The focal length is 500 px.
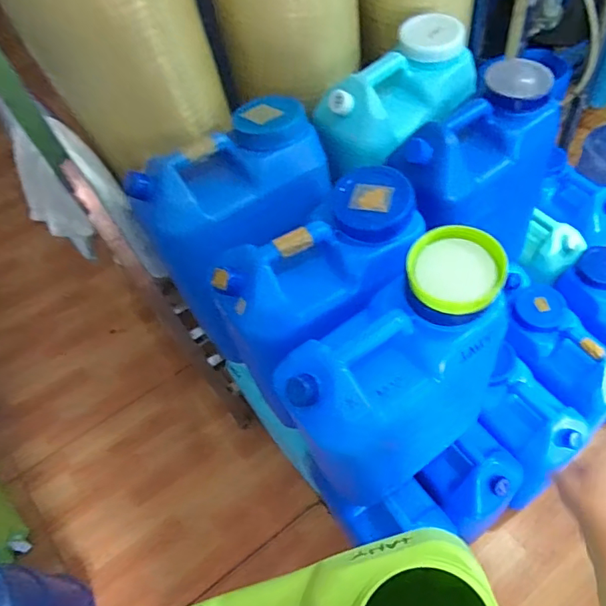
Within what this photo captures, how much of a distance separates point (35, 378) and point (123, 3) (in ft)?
4.525

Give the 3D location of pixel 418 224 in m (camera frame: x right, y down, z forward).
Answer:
(0.184, -0.116, 0.768)

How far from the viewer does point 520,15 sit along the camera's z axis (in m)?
1.139

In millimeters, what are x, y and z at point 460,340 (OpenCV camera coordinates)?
(209, 51, 628)

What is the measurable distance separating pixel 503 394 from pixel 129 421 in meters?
1.180

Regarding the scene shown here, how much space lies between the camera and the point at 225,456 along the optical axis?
4.909ft

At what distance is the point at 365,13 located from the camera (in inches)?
43.29

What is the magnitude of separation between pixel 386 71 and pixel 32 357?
1.555m

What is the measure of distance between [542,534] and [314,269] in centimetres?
98.3

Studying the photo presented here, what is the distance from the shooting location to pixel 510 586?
1.139 meters

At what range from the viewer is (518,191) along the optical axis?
949mm

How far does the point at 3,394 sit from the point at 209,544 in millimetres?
913

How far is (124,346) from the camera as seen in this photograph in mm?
1857

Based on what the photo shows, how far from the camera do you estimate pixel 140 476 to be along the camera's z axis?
1.533 m

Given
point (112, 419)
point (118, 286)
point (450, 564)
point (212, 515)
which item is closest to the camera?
point (450, 564)

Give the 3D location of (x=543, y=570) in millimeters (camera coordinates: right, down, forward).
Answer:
(615, 691, 1110)

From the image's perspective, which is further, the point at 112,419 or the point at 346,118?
the point at 112,419

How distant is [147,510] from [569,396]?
1189mm

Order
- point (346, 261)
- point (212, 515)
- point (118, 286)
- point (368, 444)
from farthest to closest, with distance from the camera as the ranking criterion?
1. point (118, 286)
2. point (212, 515)
3. point (346, 261)
4. point (368, 444)

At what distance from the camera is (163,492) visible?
1484 millimetres

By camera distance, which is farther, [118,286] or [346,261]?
[118,286]

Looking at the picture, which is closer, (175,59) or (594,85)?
(175,59)

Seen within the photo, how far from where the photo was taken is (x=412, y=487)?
0.958 m
